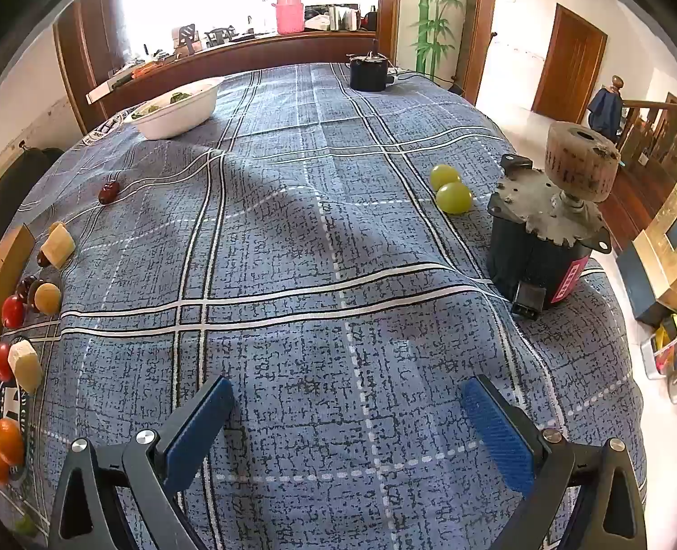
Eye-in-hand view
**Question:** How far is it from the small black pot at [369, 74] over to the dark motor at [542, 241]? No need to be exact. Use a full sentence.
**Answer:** The estimated distance from the dark motor at [542, 241] to the small black pot at [369, 74] is 38cm.

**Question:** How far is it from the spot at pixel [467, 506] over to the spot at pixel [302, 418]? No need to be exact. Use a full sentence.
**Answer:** The estimated distance from the spot at pixel [302, 418] to the spot at pixel [467, 506] is 8cm.

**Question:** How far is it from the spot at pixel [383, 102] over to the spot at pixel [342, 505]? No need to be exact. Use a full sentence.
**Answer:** The estimated distance from the spot at pixel [342, 505] to the spot at pixel [383, 102] is 38cm.

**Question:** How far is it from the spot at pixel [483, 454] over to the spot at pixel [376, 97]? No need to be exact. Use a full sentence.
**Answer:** The estimated distance from the spot at pixel [376, 97] to the spot at pixel [483, 454] is 38cm.

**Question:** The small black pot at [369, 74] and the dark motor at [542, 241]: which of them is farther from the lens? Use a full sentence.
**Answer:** As for the small black pot at [369, 74] and the dark motor at [542, 241], the farther away is the small black pot.

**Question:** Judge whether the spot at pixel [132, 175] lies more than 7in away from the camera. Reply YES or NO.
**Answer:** YES

